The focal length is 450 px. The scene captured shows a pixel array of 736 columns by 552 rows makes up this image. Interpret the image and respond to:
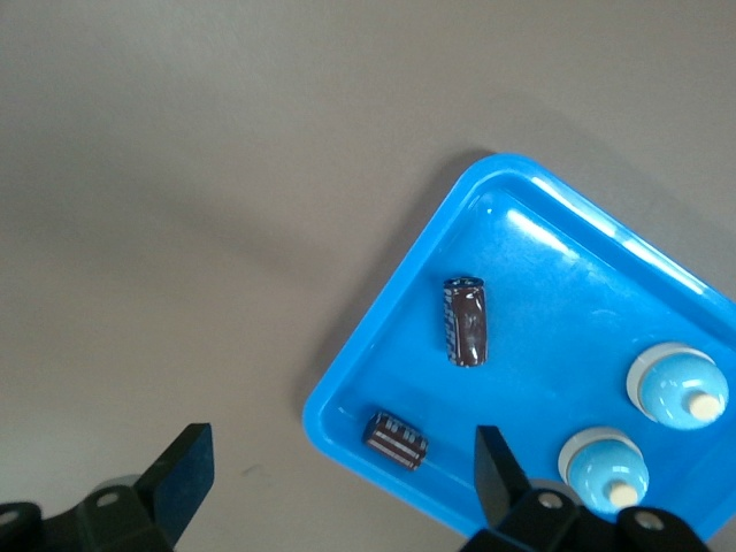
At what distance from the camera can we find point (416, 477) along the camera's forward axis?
362 mm

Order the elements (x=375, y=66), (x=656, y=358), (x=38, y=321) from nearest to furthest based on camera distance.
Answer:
(x=375, y=66)
(x=656, y=358)
(x=38, y=321)

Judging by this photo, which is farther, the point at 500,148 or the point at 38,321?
the point at 38,321

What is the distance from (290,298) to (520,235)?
18.1 centimetres

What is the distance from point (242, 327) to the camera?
35.5 cm

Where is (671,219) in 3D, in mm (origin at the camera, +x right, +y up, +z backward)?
(220, 46, -325)

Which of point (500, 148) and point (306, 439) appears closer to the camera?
point (500, 148)

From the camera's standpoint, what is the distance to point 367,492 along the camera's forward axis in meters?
0.389

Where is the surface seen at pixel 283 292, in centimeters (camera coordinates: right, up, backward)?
(-6.9, -0.9, -34.7)

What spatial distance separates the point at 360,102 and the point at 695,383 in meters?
0.312

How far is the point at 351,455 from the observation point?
1.136 feet

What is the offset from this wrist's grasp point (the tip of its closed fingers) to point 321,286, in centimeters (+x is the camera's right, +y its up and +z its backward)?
(-2.8, 5.8, -18.1)

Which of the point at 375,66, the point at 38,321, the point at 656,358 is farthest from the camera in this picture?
the point at 38,321

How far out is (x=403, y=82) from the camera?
0.308 metres

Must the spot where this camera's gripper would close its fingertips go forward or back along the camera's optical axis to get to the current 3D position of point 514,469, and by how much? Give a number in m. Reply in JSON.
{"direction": "back", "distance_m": 0.045}

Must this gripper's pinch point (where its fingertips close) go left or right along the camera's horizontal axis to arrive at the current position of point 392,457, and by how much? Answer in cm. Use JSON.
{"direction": "right", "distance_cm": 2.7}

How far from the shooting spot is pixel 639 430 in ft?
1.193

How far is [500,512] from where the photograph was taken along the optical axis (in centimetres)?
11.7

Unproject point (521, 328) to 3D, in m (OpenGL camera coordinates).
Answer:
(0.116, -0.037, -0.346)

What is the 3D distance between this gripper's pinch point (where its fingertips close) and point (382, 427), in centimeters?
18.7

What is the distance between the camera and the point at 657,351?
34.0 centimetres

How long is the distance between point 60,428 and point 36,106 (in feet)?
0.862

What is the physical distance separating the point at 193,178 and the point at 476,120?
0.209 meters

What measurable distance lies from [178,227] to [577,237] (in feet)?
0.975

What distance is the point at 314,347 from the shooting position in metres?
0.358

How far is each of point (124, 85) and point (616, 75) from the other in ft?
1.127
